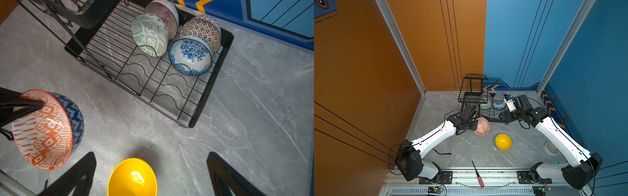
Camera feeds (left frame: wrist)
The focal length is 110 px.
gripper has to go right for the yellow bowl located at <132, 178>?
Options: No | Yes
No
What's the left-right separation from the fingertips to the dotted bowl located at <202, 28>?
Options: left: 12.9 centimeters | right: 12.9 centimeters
right: 12.9 centimeters
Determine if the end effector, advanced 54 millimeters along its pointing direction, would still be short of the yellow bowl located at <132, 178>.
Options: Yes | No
Yes
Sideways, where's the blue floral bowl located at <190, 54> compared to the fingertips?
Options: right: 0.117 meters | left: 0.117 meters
right: 0.117 meters
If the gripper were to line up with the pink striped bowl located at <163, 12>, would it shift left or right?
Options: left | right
right
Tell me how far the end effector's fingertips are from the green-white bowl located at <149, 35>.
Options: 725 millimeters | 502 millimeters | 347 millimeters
347 millimeters
